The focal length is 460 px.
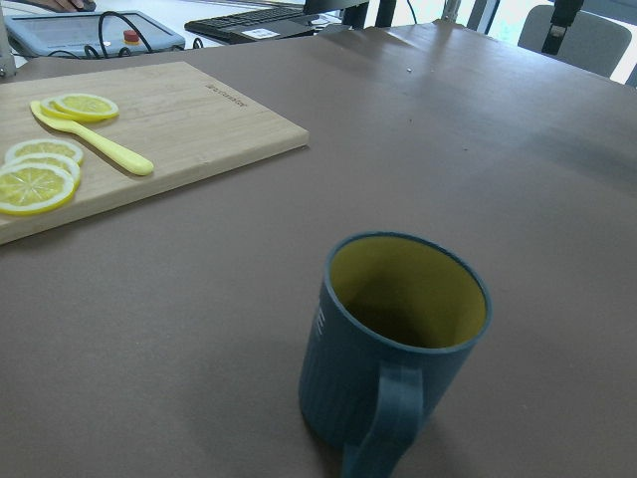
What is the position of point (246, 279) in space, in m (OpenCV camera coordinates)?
(-0.054, 0.028, 0.342)

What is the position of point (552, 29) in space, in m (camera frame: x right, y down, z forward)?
(0.316, -0.287, 0.622)

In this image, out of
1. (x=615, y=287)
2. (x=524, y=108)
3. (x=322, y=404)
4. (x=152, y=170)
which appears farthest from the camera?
(x=524, y=108)

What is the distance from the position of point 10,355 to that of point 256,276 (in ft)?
0.52

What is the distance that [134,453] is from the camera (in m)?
0.23

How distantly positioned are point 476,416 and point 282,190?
10.35 inches

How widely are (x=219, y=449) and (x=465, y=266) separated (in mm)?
158

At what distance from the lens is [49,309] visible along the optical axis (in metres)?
0.29

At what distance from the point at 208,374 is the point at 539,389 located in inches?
8.55

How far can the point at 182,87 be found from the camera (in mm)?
562

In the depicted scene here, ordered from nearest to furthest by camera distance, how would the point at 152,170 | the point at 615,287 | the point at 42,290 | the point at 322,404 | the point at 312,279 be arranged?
the point at 322,404
the point at 42,290
the point at 312,279
the point at 152,170
the point at 615,287

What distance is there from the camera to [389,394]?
0.18 metres

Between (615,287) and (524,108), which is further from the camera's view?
(524,108)

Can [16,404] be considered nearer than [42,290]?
Yes

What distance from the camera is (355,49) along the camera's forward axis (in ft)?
2.99

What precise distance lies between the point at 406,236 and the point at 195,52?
0.60 meters

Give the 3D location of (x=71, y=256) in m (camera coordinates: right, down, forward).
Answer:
(-0.175, 0.010, 0.327)

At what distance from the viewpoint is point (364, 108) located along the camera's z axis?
669 millimetres

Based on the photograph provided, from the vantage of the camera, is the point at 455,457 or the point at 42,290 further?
the point at 42,290

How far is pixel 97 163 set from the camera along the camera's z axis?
1.294 feet

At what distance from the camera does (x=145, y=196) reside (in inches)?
15.53

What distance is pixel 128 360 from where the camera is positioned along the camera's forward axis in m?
0.27

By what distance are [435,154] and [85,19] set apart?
0.85 m
